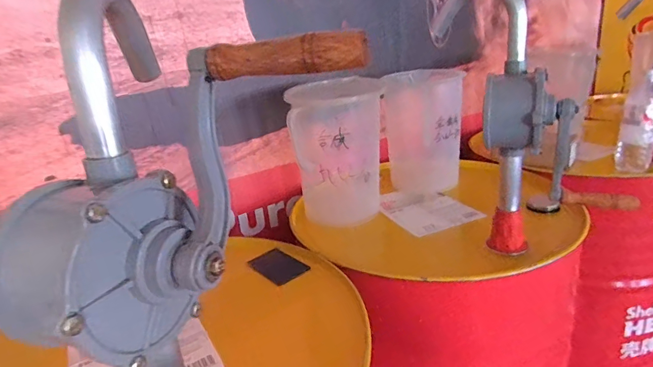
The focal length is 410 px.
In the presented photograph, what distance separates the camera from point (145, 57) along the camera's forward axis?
0.349 meters

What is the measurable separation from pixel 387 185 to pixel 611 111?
4.237ft

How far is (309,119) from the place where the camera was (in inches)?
28.95

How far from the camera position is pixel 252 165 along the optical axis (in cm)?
94.8

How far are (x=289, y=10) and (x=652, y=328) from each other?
1.194m

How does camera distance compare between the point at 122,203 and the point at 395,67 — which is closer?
the point at 122,203

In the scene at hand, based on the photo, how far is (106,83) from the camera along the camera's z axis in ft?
0.835

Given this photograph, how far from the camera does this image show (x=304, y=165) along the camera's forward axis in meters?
0.769

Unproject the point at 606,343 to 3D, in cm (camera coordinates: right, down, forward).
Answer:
(76.0, 43.6, 110.0)

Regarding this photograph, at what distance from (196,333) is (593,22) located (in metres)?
2.076

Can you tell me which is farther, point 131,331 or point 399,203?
point 399,203

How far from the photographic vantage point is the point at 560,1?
1.618m

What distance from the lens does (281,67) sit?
0.231 meters

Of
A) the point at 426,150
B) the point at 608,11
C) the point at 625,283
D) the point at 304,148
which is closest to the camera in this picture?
the point at 304,148

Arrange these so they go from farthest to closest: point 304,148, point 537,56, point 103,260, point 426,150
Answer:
1. point 537,56
2. point 426,150
3. point 304,148
4. point 103,260

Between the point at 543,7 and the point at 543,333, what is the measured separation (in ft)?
4.314

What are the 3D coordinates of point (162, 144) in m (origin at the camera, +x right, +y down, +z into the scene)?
(-0.329, -0.079, 0.814)

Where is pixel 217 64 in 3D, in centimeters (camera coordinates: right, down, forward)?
(-6.4, -7.0, 23.7)

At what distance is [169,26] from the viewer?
2.563 ft

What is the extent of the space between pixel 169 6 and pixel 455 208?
0.704 metres

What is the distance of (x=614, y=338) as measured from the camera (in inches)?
42.54

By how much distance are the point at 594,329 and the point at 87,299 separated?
127.7cm

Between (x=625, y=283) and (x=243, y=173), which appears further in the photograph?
(x=625, y=283)
